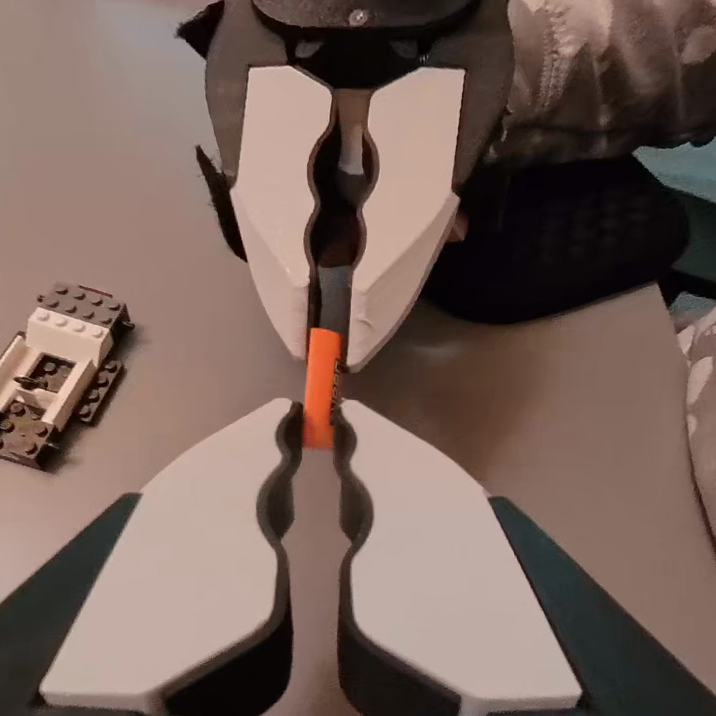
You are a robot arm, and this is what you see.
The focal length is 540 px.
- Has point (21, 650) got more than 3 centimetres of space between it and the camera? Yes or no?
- yes
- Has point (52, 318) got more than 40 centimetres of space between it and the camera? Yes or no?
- no
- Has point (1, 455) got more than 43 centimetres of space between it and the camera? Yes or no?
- no
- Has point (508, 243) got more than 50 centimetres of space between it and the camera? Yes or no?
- no
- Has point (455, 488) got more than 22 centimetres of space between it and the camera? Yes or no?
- no
